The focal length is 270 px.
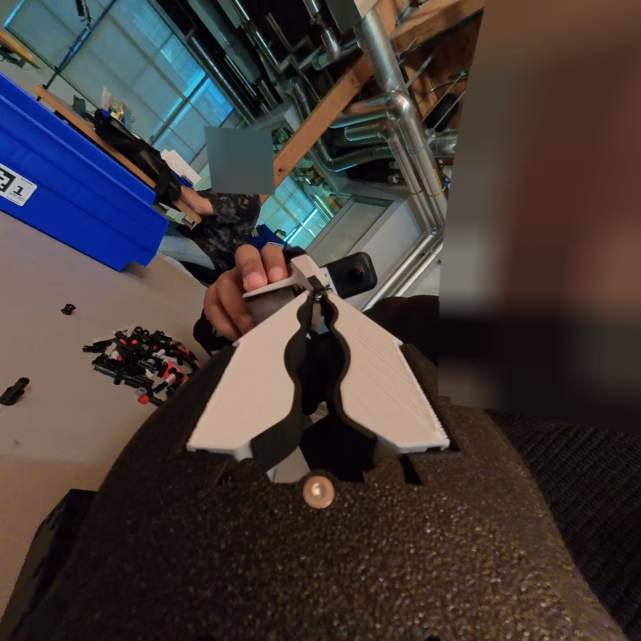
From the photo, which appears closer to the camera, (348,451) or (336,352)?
(336,352)

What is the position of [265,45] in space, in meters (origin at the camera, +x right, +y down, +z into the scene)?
(-0.695, -3.484, 3.404)

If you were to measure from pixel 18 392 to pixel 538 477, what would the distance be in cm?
36.4

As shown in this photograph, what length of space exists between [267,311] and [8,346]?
173 mm

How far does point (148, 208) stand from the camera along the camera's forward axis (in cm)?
34.9

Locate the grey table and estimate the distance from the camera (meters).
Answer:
(62, 450), 0.152 meters

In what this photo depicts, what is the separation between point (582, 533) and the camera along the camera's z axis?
19.1 centimetres

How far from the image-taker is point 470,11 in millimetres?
1888

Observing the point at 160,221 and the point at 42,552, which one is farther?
the point at 160,221

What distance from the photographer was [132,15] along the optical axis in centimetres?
467.6

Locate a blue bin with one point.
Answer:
(80,194)

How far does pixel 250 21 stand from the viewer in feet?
10.74

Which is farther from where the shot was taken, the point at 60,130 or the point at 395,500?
the point at 60,130

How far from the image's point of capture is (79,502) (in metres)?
0.12

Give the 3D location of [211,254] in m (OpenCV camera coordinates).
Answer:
(-0.769, -0.466, 1.892)

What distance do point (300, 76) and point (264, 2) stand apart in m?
0.83

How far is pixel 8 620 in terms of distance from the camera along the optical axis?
0.09 meters

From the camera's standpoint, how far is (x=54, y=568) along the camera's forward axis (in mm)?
97

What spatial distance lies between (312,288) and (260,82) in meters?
5.67
